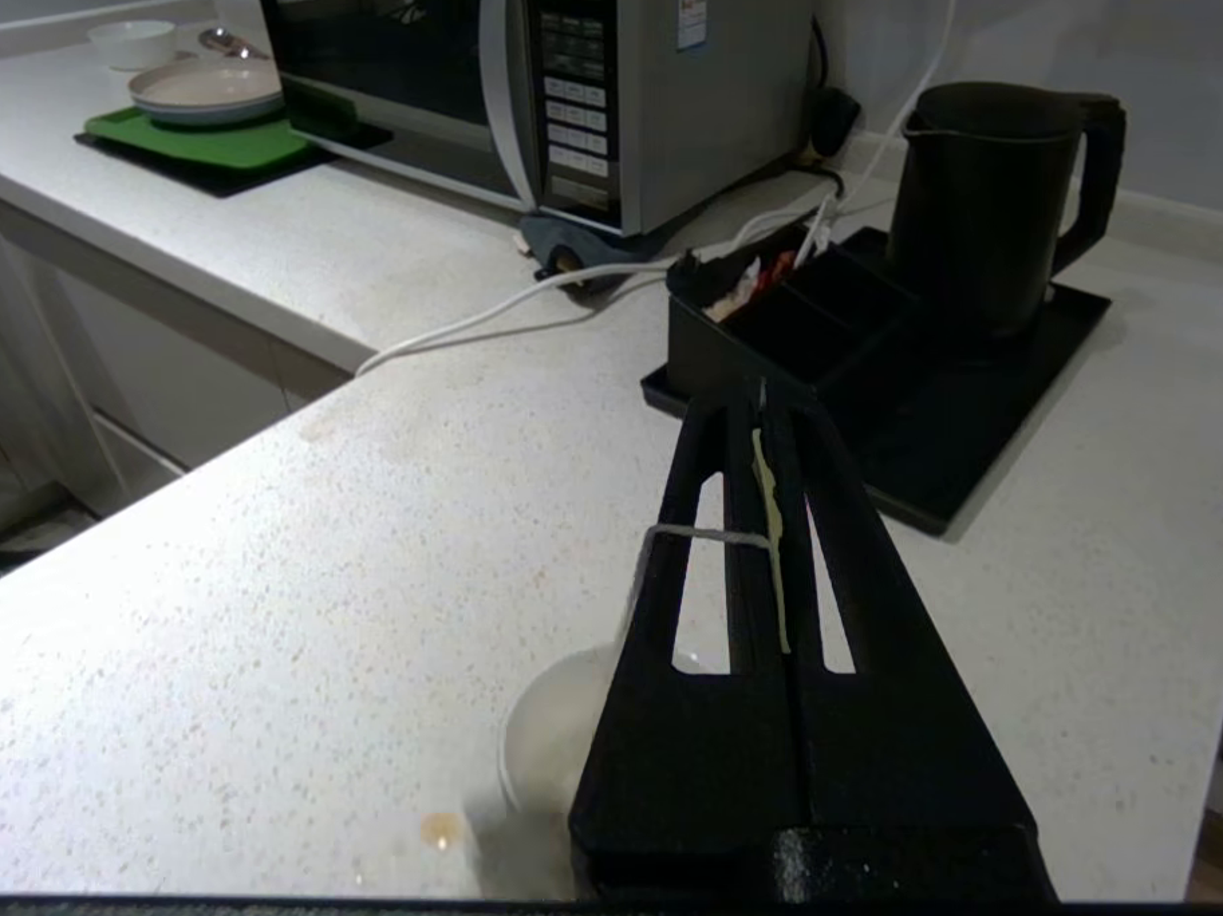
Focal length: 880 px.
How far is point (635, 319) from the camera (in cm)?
73.5
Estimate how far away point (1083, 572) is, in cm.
52.0
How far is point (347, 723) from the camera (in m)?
0.428
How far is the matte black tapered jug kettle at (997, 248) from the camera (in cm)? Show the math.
Physical size ≈ 19.0 cm
Endpoints: (984, 347), (1021, 85)
Size in pixels = √((1021 - 984)² + (347 - 85)²) = 265 px
Depth = focal length × physical size / size in pixels = 880 × 19.0 / 265 = 63.1 cm
